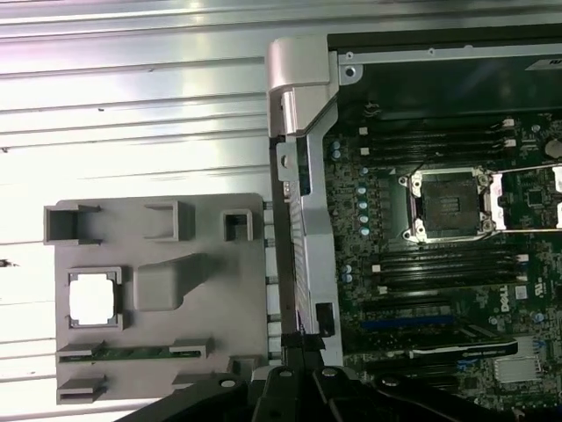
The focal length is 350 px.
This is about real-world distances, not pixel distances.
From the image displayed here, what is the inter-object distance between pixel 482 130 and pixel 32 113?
0.477m

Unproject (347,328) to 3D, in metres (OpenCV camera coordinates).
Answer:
(0.067, 0.114, 0.351)

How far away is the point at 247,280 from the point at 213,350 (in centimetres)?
8.0

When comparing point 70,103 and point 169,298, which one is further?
point 70,103

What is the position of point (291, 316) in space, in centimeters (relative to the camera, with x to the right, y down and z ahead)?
(1.0, 10.3, 35.1)

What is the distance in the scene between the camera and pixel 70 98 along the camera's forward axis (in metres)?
0.371

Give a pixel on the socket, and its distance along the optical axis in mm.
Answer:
(443, 205), 355 mm

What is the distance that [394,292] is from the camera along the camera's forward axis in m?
0.351

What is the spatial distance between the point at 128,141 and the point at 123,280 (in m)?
0.147

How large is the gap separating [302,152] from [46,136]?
0.308m

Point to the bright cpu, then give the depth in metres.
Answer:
(92, 296), 0.342 metres

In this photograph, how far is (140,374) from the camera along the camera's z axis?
0.355 meters

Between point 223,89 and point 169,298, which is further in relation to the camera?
point 223,89

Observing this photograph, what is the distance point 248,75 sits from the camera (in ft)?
1.231

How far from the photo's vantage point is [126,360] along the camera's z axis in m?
0.335

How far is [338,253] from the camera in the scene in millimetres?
353

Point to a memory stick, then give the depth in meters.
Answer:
(133, 352), 0.347 meters

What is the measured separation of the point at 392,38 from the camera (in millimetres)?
206

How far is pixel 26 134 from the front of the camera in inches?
14.52

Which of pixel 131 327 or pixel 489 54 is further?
pixel 131 327
